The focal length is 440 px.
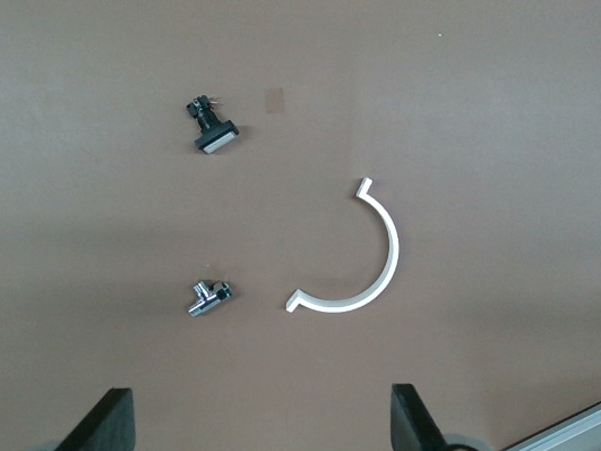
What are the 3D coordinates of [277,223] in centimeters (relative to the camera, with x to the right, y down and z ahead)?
(-2.9, -0.2, 56.1)

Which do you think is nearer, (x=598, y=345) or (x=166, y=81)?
(x=166, y=81)

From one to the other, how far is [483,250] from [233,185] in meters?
0.332

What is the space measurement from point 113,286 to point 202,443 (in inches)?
9.85

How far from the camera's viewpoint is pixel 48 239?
559mm

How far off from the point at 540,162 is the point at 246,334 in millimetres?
437

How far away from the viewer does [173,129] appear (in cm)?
54.3

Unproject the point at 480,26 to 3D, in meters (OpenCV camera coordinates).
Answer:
(0.217, -0.240, 0.533)

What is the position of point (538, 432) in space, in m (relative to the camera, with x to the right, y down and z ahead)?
(0.327, 0.285, 0.602)

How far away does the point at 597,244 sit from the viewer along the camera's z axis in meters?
0.570

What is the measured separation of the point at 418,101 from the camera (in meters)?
0.544

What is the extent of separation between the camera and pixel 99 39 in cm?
52.7

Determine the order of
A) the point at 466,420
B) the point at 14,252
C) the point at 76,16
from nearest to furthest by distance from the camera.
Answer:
the point at 76,16 → the point at 14,252 → the point at 466,420

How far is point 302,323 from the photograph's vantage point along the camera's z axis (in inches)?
22.80

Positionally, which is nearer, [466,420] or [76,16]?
[76,16]

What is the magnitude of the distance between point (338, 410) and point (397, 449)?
0.492 meters

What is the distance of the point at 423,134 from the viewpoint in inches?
21.61

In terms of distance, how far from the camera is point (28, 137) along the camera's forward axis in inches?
21.31

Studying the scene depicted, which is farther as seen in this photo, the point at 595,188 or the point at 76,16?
the point at 595,188

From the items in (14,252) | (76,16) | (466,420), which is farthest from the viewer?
(466,420)

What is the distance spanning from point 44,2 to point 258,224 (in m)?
0.371

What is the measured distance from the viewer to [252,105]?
0.541 metres

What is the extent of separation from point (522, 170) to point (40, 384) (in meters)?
0.698
